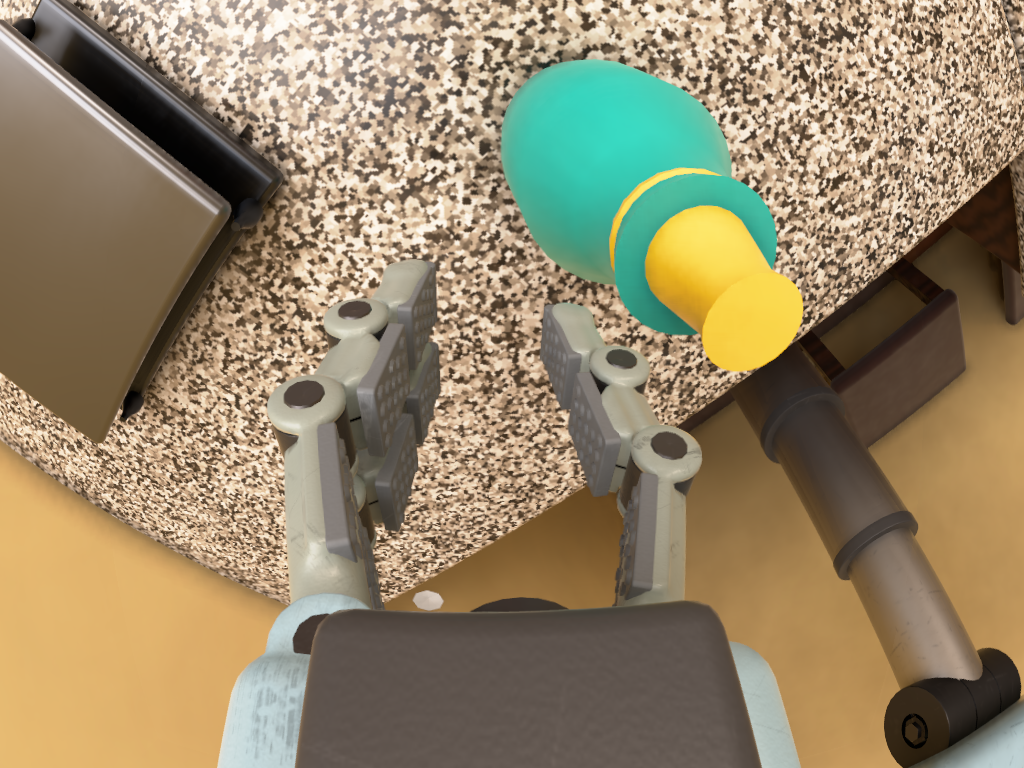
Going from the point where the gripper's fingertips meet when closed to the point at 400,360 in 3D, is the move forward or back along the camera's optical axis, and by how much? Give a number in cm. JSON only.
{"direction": "back", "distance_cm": 3.7}

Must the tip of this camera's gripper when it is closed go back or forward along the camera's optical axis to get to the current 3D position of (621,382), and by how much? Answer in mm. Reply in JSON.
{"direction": "back", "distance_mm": 25}

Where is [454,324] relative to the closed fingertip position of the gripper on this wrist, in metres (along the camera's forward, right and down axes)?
(0.246, -0.037, -0.034)

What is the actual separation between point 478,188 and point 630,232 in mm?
199

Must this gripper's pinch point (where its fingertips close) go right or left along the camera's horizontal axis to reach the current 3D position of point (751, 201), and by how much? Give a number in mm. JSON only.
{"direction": "right", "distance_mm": 83}

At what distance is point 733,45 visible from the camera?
10.74 inches

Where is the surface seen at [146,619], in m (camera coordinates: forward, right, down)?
(0.465, -0.426, 0.275)

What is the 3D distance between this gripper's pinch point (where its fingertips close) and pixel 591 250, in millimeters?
75

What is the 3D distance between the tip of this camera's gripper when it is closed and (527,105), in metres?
0.156

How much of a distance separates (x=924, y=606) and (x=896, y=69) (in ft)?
1.701

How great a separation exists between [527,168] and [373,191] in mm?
149

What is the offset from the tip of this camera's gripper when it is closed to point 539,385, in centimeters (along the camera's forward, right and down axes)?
(29.1, 2.9, 1.2)

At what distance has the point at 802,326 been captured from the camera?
1.385ft

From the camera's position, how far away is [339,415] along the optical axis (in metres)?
0.090

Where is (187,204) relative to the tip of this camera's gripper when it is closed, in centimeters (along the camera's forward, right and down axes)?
(9.4, -17.3, -8.8)

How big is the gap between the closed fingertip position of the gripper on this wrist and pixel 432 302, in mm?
20

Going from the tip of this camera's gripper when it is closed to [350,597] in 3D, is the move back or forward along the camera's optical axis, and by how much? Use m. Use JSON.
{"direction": "back", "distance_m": 0.086}

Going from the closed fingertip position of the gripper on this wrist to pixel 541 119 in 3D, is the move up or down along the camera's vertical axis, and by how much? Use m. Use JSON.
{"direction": "up", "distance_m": 0.103}

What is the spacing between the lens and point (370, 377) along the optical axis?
0.315 feet

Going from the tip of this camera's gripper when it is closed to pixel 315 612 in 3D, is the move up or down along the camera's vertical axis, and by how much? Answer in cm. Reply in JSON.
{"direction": "down", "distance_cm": 3.9}
